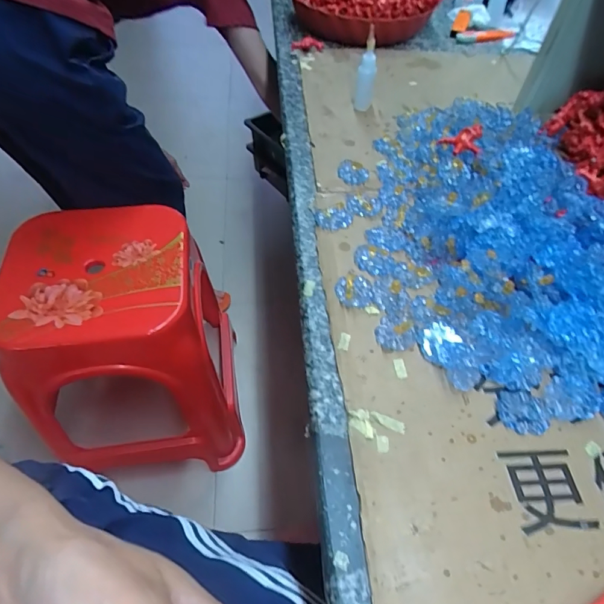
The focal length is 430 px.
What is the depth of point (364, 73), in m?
0.499
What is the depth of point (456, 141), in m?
0.438
